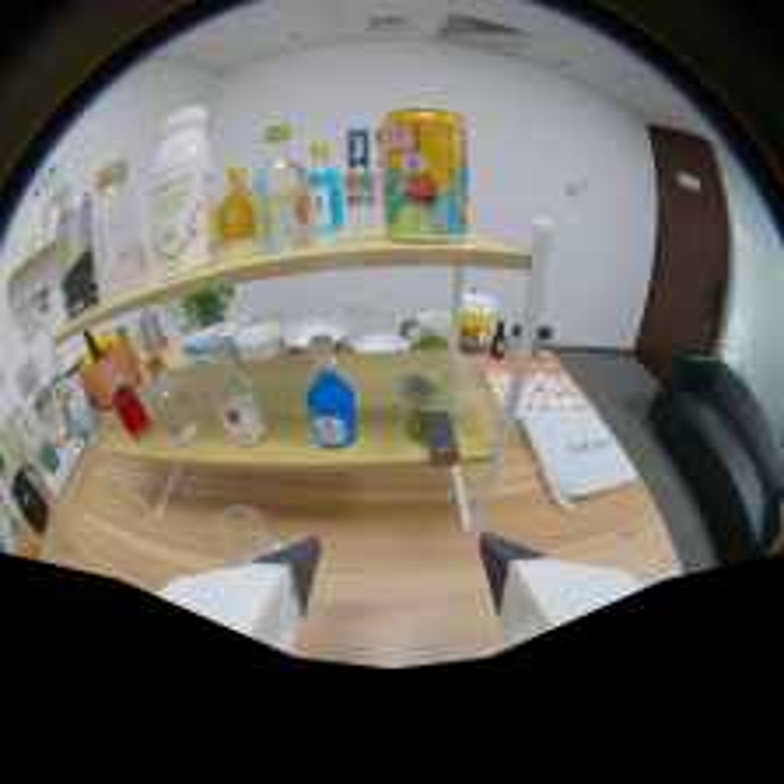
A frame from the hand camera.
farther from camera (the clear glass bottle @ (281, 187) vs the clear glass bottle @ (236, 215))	the clear glass bottle @ (236, 215)
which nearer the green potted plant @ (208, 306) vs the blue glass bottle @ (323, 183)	the blue glass bottle
